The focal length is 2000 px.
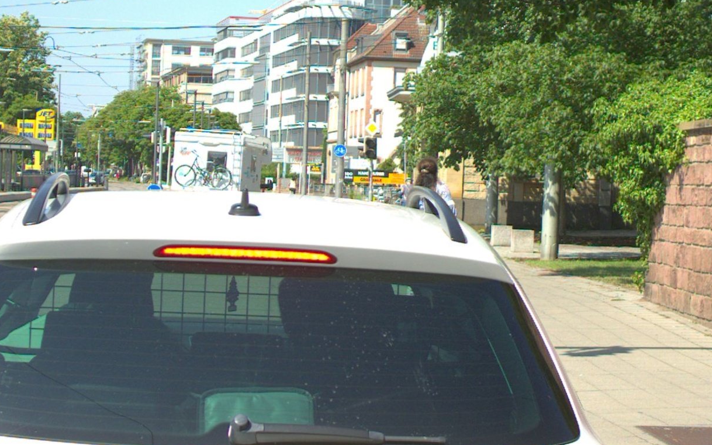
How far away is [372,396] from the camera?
3870mm

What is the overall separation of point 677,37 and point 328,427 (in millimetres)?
37527

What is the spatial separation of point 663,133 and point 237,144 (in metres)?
41.5

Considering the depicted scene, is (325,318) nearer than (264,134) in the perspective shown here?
Yes

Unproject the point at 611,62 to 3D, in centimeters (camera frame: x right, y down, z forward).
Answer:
(481, -299, 3797)

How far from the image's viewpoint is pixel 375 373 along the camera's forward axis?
3835 millimetres

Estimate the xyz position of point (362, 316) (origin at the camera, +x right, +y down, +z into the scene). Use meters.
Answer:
(0.01, 0.17, 3.72)

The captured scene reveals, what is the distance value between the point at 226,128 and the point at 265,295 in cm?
6035

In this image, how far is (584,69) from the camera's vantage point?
128 ft

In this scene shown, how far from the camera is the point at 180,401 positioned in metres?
3.82

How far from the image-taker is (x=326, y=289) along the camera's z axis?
393 centimetres

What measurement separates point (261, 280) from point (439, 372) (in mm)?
423

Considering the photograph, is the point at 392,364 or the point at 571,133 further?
the point at 571,133

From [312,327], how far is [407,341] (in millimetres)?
187

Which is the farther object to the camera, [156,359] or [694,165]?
[694,165]

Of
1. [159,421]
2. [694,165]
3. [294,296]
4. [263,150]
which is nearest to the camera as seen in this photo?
[159,421]

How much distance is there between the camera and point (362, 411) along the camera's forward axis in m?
3.78

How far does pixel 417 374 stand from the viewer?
3798mm

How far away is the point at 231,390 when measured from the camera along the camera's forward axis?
3994mm

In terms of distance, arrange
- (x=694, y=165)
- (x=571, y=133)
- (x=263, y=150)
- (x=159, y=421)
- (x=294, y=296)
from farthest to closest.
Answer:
(x=263, y=150) > (x=571, y=133) > (x=694, y=165) > (x=294, y=296) > (x=159, y=421)

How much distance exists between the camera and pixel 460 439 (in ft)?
12.2

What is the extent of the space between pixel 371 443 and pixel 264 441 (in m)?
0.22

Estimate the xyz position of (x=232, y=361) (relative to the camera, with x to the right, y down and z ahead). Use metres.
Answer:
(-0.23, 0.25, 3.66)
